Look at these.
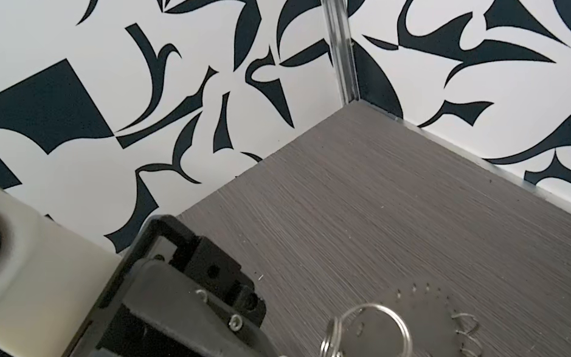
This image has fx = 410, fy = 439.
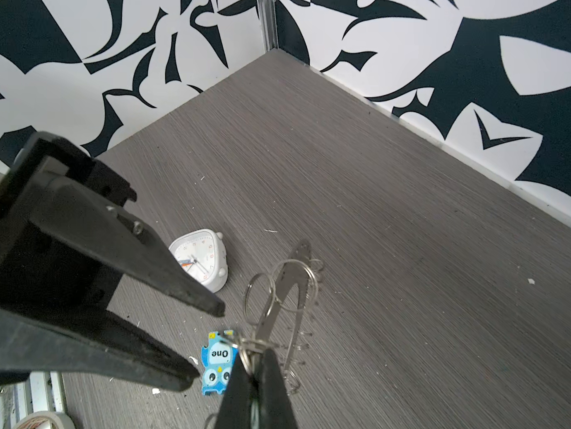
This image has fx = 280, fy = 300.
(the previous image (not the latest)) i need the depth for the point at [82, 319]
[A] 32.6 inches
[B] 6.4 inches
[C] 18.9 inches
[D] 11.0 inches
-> B
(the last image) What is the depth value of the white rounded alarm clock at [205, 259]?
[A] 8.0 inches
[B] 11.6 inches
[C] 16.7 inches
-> C
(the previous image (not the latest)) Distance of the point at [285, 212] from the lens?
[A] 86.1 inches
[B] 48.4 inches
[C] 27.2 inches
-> C
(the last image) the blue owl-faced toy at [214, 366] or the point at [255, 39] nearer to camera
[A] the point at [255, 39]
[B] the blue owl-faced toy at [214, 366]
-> B
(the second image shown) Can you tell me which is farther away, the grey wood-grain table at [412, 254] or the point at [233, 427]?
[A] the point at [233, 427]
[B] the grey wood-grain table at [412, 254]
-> B
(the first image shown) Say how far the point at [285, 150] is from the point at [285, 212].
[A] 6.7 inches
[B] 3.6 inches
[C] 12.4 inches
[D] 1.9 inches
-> A
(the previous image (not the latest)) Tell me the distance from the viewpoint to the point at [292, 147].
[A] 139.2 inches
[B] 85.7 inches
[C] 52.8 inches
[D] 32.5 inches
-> D
